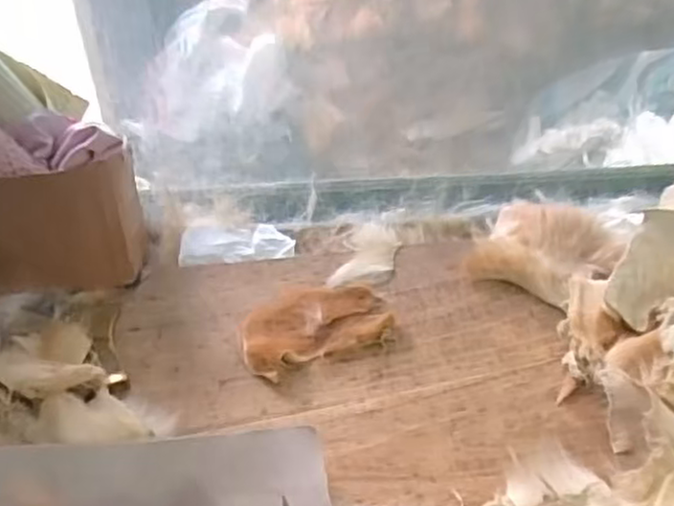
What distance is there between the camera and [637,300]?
22.80 inches

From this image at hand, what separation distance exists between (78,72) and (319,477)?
53.81 inches

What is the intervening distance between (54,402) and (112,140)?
0.208 m

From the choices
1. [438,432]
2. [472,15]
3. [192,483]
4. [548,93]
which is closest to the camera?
[192,483]

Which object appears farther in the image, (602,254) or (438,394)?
(602,254)

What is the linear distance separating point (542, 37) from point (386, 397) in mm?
1846

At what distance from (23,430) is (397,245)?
35.3 cm

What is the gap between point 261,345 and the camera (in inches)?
21.69

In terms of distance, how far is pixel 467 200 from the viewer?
2.288 feet

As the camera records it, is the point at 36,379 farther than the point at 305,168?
No

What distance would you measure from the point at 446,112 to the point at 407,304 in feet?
4.844

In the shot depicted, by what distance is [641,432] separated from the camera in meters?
0.478

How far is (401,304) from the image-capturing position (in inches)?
23.95

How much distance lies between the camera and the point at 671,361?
51.7cm

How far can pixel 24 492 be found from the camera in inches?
16.41

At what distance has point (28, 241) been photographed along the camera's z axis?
1.931 ft

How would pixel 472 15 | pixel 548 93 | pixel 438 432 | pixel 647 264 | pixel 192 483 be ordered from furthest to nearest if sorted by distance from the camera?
pixel 548 93, pixel 472 15, pixel 647 264, pixel 438 432, pixel 192 483

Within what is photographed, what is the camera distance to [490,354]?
566 mm

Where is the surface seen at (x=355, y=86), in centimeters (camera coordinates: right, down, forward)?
(5.2, -46.5, 195.6)

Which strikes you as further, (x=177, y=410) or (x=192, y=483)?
(x=177, y=410)

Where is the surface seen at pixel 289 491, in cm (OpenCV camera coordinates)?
(-3.1, 15.3, 45.1)

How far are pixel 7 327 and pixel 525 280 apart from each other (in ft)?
1.459

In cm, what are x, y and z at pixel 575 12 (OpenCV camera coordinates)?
(75.4, -75.7, 220.7)
